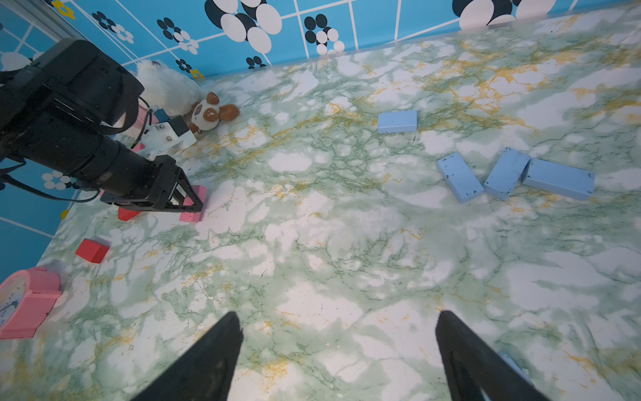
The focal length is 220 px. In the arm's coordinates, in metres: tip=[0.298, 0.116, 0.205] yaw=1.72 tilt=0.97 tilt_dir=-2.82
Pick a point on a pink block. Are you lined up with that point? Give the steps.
Pink block: at (192, 218)
Going straight down, the gripper lands at: (374, 324)
Gap right in the image ≈ -0.298 m
Gap up in the image ≈ 0.147 m
Image right, in the arm's axes = (cos(yaw), sin(yaw)) = (cos(1.72), sin(1.72)) = (-0.149, 0.989)
Image up, in the arm's axes = (-sin(yaw), cos(yaw)) = (-0.989, -0.149)
Move = gap right * image right + gap up * image up = -0.298 * (-0.149, 0.989) + 0.147 * (-0.989, -0.149) = (-0.101, -0.317) m
Goal = tip + move = (0.298, 0.116) + (-0.101, -0.317) = (0.197, -0.201) m
Length of the move = sqrt((-0.101)^2 + (-0.317)^2) = 0.333 m
Lined up (within 0.02 m)? 0.333 >= 0.02, so no
